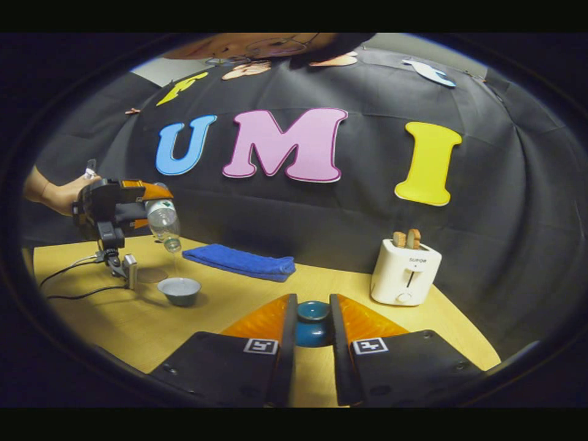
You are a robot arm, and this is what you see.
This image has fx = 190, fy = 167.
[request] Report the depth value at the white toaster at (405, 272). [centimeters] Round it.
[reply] About 29 cm from the camera.
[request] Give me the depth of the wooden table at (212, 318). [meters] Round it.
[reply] 0.24 m, roughly.
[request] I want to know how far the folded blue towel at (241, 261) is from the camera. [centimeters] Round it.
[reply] It's 53 cm away.
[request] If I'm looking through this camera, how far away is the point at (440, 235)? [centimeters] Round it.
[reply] Somewhere near 42 cm.
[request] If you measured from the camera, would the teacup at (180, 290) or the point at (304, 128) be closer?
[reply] The teacup at (180, 290), by the look of it.
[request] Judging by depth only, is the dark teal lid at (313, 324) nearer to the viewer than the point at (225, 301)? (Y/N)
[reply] Y
